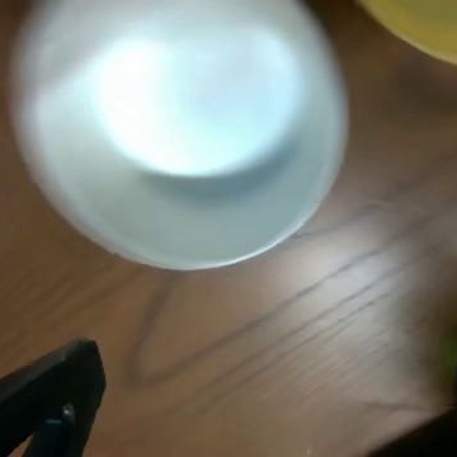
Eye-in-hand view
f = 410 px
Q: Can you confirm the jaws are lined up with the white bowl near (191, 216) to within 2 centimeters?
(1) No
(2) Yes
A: (1) No
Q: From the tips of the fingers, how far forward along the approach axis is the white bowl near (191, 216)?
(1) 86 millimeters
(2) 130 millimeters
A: (2) 130 millimeters
